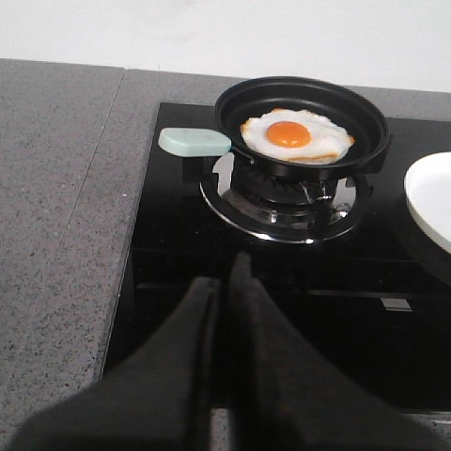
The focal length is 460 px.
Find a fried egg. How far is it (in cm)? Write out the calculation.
Location: (288, 135)
Opposite edges: (240, 127), (352, 143)
Apparent span = √((352 - 240)² + (143 - 127)²) = 113 px
Real span ≈ 10.6 cm
Distance = focal length × real span / apparent span = 460 × 10.6 / 113 = 43.2 cm
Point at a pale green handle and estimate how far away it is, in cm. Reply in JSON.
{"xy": [179, 141], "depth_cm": 33.3}
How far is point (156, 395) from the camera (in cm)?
6.6
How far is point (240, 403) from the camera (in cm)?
8.8
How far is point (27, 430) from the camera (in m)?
0.053
